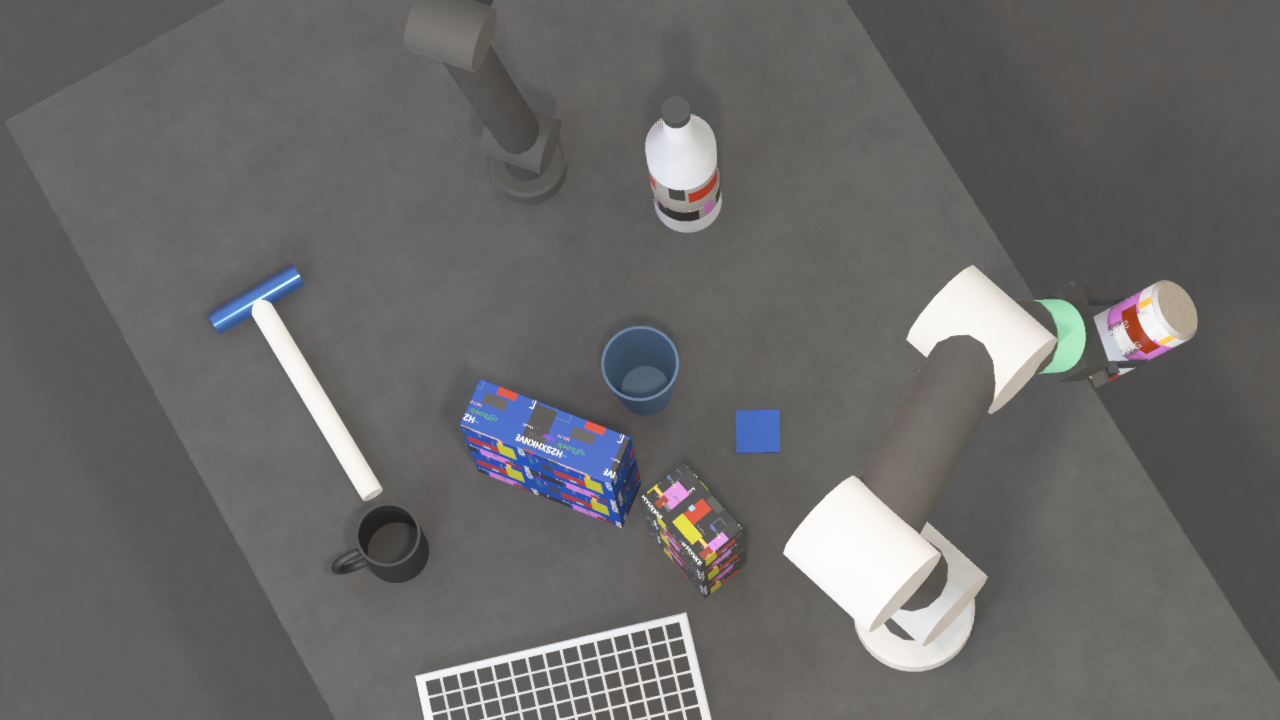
How far does the bottle @ column 683, row 168 lie from the point of view of this shot? In cm, please.
Answer: 385 cm
How far does the tile @ column 758, row 431 lie from the point of view of this shot? In cm, please.
Answer: 398 cm
How far does the spot at pixel column 741, row 412 lie from the point of view of this shot? In cm, please.
Answer: 398 cm
How far does the can @ column 1147, row 323 lie from the point of view of this shot? In cm, please.
Answer: 364 cm
